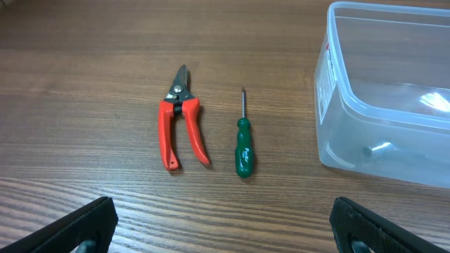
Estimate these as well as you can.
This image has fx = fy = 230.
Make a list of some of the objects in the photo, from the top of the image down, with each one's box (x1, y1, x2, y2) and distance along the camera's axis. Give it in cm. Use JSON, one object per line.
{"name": "clear plastic bin", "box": [315, 2, 450, 187], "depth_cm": 31.4}
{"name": "red pruning shears", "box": [158, 65, 210, 171], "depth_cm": 28.9}
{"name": "green screwdriver", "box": [235, 87, 254, 178], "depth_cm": 23.2}

